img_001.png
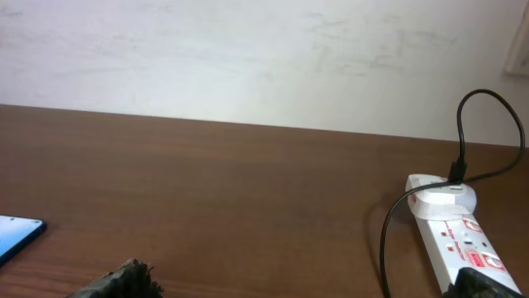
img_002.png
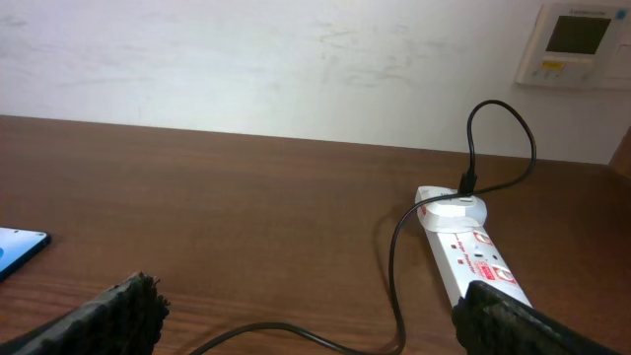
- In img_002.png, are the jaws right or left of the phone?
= right
